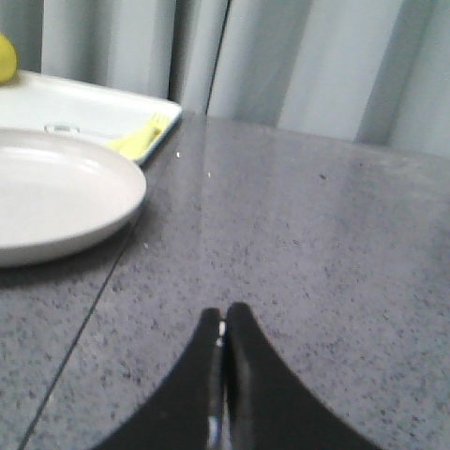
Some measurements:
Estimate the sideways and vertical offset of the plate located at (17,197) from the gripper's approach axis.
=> 15.7 centimetres left; 3.9 centimetres down
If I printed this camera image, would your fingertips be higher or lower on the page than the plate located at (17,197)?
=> lower
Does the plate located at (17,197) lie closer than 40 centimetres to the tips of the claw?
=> yes
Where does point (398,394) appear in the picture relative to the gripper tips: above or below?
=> below
